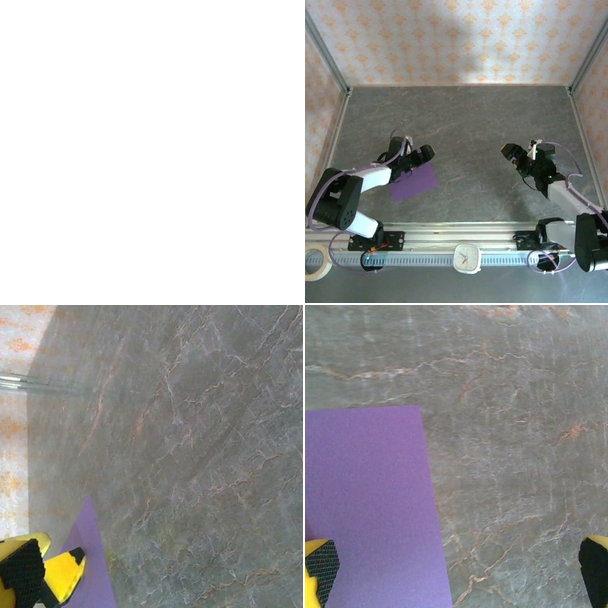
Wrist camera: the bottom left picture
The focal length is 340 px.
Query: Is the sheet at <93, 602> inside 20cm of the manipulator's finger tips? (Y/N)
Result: N
